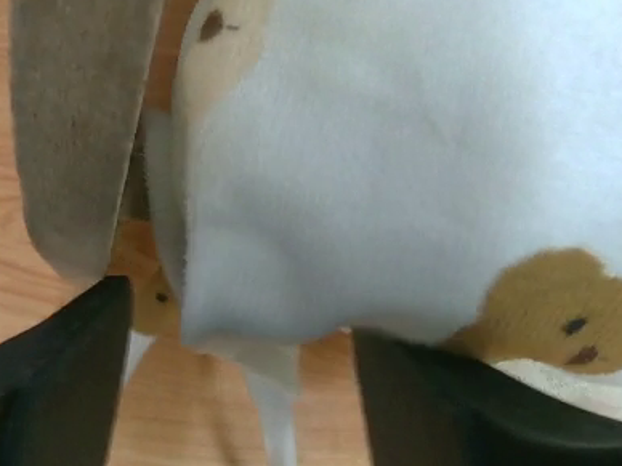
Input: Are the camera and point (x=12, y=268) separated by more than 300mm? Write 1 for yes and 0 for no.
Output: 0
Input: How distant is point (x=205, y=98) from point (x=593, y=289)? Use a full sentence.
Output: The distance of point (x=593, y=289) from point (x=205, y=98) is about 62mm.
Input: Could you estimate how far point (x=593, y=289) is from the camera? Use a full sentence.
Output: From the lens, point (x=593, y=289) is about 90mm away.
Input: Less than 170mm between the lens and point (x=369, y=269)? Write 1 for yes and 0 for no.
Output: 1
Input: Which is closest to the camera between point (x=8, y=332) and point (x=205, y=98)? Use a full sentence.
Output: Checking point (x=8, y=332) against point (x=205, y=98), the one with less depth is point (x=205, y=98).
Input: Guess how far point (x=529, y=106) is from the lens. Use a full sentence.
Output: The distance from the camera to point (x=529, y=106) comes out to 83mm.
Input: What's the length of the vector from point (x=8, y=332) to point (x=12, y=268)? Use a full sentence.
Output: The distance from point (x=8, y=332) to point (x=12, y=268) is 23mm.
